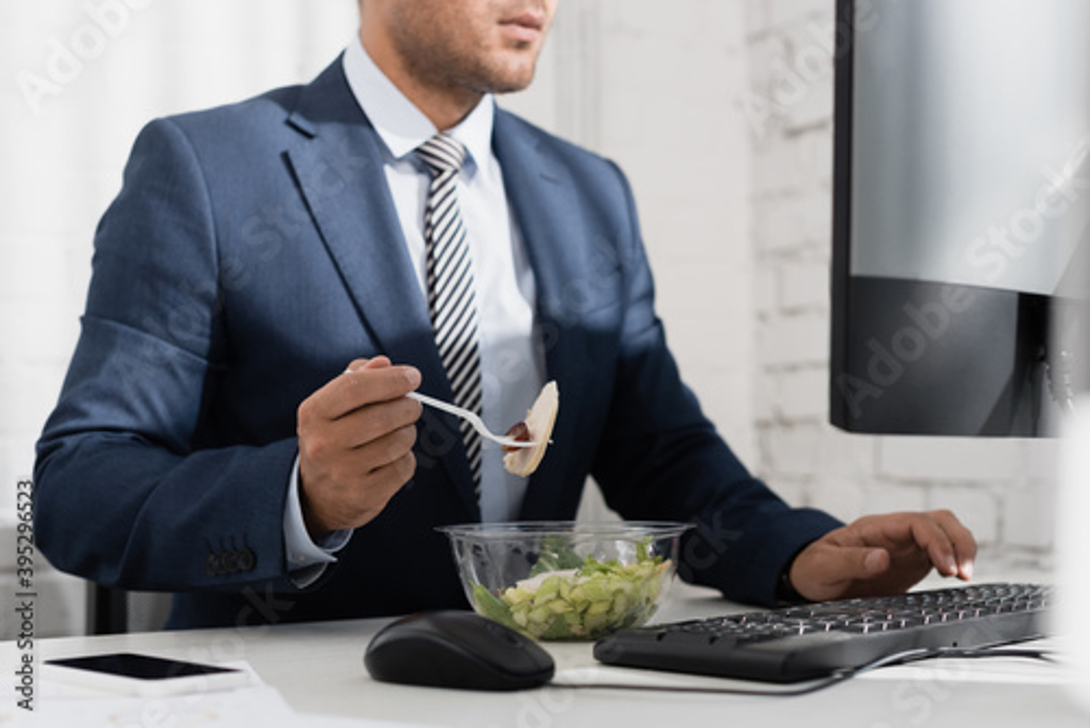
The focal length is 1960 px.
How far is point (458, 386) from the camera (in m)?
1.887
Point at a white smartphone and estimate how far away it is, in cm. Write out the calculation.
Pixel: (142, 674)
Edge pixels: (42, 670), (247, 681)
Size in the image = √((247 − 42)² + (681 − 670)²) = 205 px
Physical size ≈ 12.5 cm
Depth = focal length × physical size / size in the image = 1960 × 12.5 / 205 = 119.5 cm
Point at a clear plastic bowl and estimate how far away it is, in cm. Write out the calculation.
Pixel: (567, 574)
Edge pixels: (458, 572), (674, 574)
Size in the image = √((674 − 458)² + (574 − 572)²) = 216 px
Physical size ≈ 15.2 cm
Depth = focal length × physical size / size in the image = 1960 × 15.2 / 216 = 137.9 cm
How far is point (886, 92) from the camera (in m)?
1.417
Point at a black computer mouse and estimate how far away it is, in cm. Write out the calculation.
Pixel: (456, 654)
Edge pixels: (367, 646), (552, 661)
Size in the image = √((552 − 367)² + (661 − 646)²) = 186 px
Physical size ≈ 11.3 cm
Depth = focal length × physical size / size in the image = 1960 × 11.3 / 186 = 119.1 cm
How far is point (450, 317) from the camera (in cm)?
189.1
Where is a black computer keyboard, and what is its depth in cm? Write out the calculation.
Pixel: (836, 633)
Edge pixels: (600, 659), (1045, 611)
Size in the image = √((1045 − 600)² + (659 − 611)²) = 448 px
Physical size ≈ 28.9 cm
Depth = focal length × physical size / size in the image = 1960 × 28.9 / 448 = 126.4 cm
